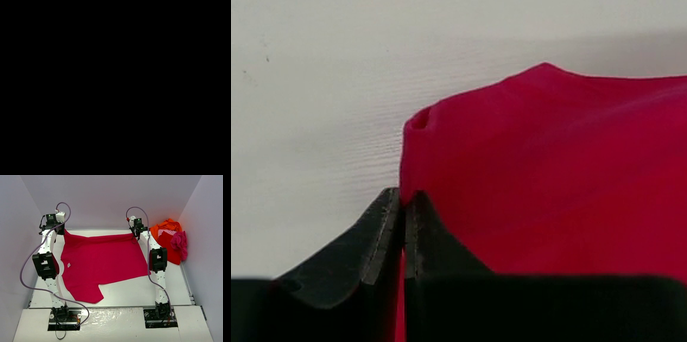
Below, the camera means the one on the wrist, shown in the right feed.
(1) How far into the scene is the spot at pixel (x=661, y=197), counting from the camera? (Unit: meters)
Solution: 0.283 m.
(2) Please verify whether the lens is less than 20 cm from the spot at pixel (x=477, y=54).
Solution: No.
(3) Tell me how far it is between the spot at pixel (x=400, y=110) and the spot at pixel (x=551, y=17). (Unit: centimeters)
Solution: 11.7 cm.
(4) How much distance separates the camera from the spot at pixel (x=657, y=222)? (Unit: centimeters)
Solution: 28.5 cm.
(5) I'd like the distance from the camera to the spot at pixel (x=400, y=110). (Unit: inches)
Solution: 12.2 in.
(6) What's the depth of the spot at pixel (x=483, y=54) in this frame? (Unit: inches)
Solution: 12.1 in.
